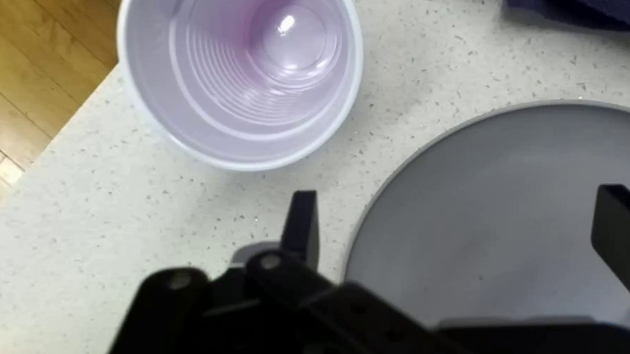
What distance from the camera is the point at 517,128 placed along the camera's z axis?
293mm

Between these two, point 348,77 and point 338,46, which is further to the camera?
point 338,46

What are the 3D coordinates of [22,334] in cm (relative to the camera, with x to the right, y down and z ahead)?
(-20.7, 11.2, 39.3)

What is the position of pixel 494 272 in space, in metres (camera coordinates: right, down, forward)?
(0.116, 0.062, 0.328)

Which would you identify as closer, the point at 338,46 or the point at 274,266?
the point at 274,266

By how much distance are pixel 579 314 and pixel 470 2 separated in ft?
0.697

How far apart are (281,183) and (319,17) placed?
10.6 cm

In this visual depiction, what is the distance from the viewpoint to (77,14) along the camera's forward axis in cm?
120.9

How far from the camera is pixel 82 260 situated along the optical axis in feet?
1.209

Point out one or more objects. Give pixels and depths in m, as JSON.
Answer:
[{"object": "purple cup", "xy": [239, 43], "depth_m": 0.293}]

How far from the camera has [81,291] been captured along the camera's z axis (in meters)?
0.376

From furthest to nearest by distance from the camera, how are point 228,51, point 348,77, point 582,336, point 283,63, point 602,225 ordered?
point 283,63
point 228,51
point 348,77
point 602,225
point 582,336

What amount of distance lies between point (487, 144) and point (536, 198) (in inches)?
1.90

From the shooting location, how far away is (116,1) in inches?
46.82

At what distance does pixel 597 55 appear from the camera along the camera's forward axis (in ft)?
0.928

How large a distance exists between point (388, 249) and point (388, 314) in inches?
9.63

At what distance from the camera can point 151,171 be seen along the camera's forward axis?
1.122ft

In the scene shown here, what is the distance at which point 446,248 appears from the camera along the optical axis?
327 millimetres
